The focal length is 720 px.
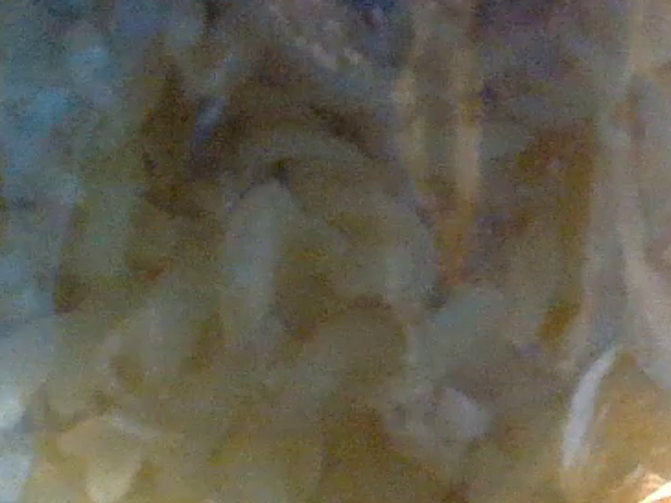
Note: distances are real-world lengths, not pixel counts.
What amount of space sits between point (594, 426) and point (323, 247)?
3.5 centimetres

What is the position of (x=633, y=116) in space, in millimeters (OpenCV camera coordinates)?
(29, -13, 70)

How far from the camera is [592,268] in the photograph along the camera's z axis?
0.071 m

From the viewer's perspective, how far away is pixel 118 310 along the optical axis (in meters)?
0.066

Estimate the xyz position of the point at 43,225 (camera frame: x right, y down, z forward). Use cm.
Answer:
(-2.7, -0.2, 6.5)

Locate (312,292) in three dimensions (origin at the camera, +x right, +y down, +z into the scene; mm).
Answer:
(-2, 4, 67)

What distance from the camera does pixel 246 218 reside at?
6.6 cm

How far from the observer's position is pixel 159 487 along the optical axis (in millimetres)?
68

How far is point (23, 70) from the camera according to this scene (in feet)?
0.207

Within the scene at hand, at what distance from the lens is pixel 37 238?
6.5 centimetres

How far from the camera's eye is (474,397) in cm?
7.0

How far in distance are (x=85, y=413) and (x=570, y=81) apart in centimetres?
5.5

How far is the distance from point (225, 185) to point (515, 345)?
32mm

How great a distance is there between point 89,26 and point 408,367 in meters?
0.042

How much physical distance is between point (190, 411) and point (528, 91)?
1.72 inches

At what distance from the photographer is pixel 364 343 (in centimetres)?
6.8

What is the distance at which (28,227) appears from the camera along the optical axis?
0.065 metres

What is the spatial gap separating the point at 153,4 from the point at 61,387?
0.036 metres
